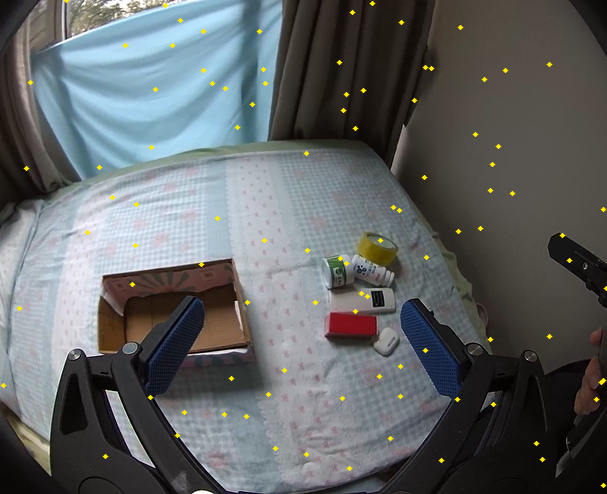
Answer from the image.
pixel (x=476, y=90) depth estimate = 487 mm
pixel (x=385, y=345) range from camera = 425 mm
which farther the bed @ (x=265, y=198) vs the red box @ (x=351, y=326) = the bed
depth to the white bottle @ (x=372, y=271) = 507 mm
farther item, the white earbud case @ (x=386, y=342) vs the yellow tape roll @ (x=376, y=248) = the yellow tape roll
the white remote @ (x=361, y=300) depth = 488 mm
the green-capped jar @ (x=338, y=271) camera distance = 481 mm
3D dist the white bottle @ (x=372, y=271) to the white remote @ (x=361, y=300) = 71 mm
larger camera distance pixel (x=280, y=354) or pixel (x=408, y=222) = pixel (x=408, y=222)
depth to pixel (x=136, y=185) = 647 mm
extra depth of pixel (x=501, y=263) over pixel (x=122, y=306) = 134 mm
